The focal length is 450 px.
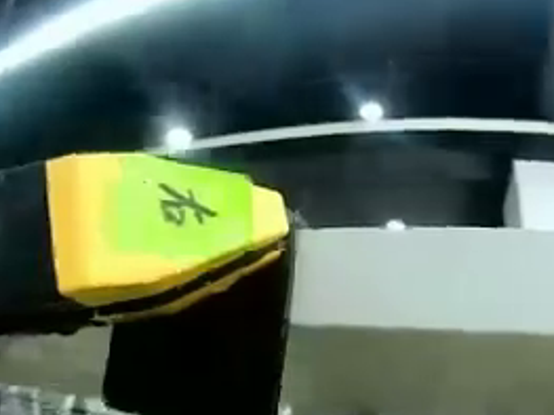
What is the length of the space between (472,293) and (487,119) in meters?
3.475

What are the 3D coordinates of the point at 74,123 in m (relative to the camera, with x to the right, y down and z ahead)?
(-1.767, -0.841, 3.737)

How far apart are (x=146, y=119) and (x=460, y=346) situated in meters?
3.874

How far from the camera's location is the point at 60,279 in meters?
0.070

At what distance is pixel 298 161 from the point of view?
4027mm

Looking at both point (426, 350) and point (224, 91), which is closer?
point (426, 350)

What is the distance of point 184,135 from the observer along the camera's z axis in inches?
153.23

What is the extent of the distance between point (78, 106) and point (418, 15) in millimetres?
2781

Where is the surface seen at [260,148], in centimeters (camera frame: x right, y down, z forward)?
(-13.3, -52.1, 393.6)

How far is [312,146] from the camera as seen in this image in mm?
3840

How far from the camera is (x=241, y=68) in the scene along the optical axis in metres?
3.218

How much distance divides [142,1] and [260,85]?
130.4 cm

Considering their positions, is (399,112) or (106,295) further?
(399,112)

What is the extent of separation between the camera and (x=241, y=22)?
2.839 metres

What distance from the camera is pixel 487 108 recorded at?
127.11 inches

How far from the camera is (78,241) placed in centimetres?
7.2

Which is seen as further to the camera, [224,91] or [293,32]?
[224,91]
